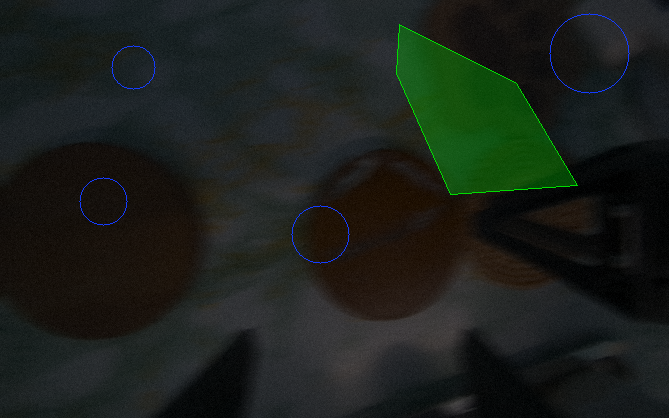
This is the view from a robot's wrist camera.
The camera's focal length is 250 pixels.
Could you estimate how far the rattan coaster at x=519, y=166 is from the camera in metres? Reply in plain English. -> The picture puts the rattan coaster at x=519, y=166 at a depth of 0.173 m.
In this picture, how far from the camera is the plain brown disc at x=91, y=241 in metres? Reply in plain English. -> The plain brown disc at x=91, y=241 sits 0.164 m from the camera.
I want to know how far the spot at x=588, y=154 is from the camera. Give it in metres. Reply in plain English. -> The depth at the spot at x=588, y=154 is 0.183 m.
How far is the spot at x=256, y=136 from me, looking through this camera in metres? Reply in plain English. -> In this image, the depth of the spot at x=256, y=136 is roughly 0.171 m.
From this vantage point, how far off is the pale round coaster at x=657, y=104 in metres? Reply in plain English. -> The estimated depth of the pale round coaster at x=657, y=104 from the camera is 0.176 m.
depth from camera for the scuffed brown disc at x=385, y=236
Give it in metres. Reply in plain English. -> Looking through the camera, the scuffed brown disc at x=385, y=236 is about 0.172 m away.
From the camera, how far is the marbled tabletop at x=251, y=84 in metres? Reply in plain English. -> The camera is separated from the marbled tabletop at x=251, y=84 by 0.169 m.
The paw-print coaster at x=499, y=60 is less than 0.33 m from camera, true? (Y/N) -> Y
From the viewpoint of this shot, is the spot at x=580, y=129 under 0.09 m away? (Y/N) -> N
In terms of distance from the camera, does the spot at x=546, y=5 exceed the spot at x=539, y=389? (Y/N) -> N
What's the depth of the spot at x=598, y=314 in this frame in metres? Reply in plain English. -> From the viewpoint of this photo, the spot at x=598, y=314 is 0.196 m away.
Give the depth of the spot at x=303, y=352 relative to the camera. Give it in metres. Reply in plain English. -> The distance from the camera to the spot at x=303, y=352 is 0.187 m.
